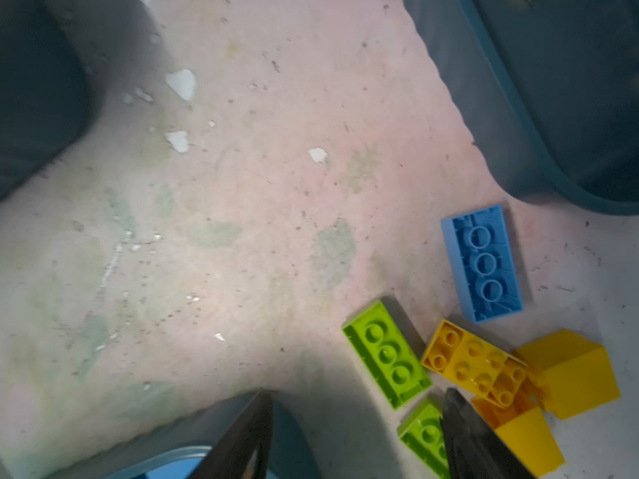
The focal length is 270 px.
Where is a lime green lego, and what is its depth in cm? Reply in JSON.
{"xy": [374, 335], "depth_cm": 18.2}
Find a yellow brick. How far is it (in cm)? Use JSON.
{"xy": [570, 383], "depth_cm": 16.2}
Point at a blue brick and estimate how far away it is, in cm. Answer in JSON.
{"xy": [475, 232], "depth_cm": 17.2}
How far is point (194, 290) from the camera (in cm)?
18.7
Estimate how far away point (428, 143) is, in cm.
18.3
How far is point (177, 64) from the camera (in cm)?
17.9
